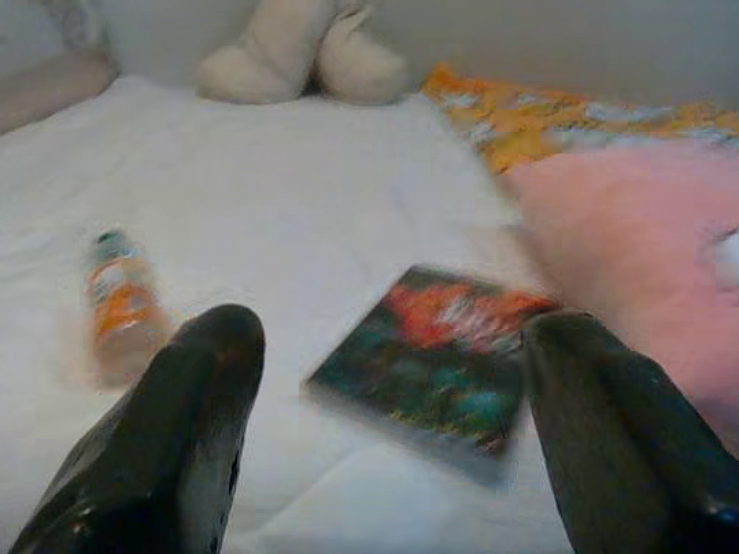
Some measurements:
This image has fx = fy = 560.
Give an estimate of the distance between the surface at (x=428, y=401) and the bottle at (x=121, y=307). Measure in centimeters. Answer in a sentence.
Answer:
Measured point to point, the surface at (x=428, y=401) and the bottle at (x=121, y=307) are 22.5 centimeters apart.
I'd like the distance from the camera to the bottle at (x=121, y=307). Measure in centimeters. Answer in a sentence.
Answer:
The z-distance from the camera to the bottle at (x=121, y=307) is 38.6 centimeters.
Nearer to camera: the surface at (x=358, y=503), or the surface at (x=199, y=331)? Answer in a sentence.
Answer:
Between the surface at (x=358, y=503) and the surface at (x=199, y=331), the one more in the foreground is the surface at (x=199, y=331).
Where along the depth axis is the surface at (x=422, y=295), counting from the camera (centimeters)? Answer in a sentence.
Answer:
The estimated depth of the surface at (x=422, y=295) from the camera is 50.0 centimeters.
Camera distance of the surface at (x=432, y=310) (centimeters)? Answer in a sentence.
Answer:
The picture puts the surface at (x=432, y=310) at a depth of 47.8 centimeters.
